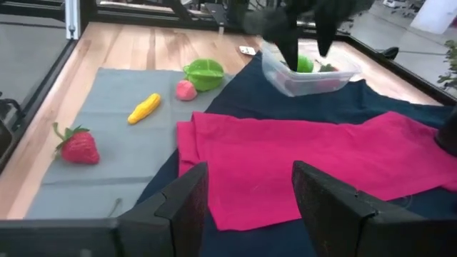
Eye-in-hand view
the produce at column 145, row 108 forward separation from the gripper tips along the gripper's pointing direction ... 7.8 in
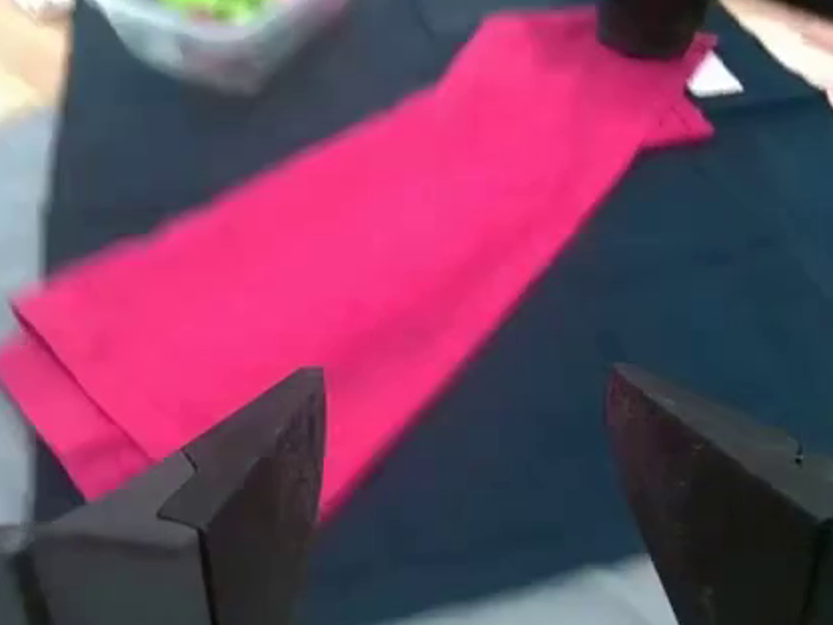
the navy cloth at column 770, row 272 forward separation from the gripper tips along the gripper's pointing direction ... 7.7 in
